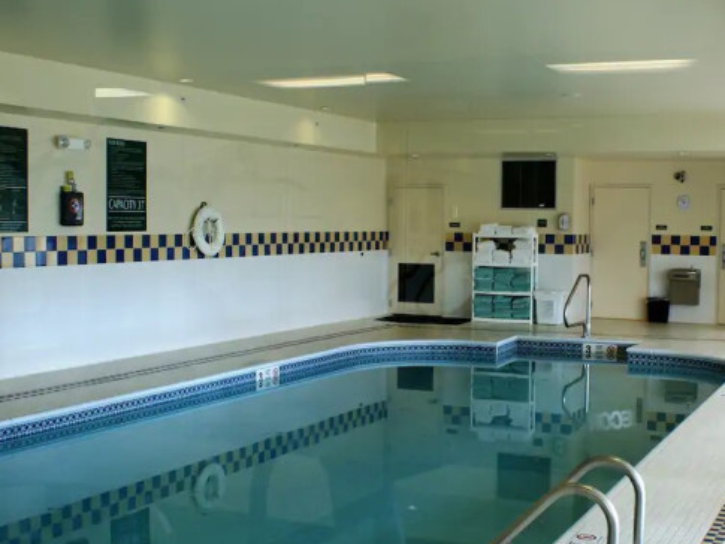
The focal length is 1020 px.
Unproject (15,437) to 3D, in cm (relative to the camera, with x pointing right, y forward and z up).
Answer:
(-230, 697, -110)

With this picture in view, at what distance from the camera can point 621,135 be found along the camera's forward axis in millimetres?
11837

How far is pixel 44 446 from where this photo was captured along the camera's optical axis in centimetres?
703

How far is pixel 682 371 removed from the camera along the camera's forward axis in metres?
10.1

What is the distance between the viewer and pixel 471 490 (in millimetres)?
5946

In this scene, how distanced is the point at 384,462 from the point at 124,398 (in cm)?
219

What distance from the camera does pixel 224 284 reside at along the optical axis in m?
11.0

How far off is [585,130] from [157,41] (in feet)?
20.3

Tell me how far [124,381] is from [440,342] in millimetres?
3906

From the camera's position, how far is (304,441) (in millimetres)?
7230

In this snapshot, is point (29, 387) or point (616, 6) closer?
point (616, 6)

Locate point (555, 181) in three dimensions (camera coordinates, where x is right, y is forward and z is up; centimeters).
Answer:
(245, 1292, 115)

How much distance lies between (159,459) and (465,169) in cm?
773

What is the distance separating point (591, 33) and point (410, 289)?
746 centimetres

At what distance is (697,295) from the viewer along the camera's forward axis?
42.1 feet

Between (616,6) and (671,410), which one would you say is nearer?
(616,6)

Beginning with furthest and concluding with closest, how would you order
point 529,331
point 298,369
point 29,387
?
point 529,331, point 298,369, point 29,387

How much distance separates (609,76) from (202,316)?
4.74 metres

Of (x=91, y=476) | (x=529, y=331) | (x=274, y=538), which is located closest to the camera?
(x=274, y=538)

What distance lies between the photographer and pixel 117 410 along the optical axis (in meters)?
7.72

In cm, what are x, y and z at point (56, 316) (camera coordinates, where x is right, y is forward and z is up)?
(-261, 895, -38)

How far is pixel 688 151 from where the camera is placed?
11699mm

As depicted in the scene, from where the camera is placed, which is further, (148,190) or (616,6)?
(148,190)
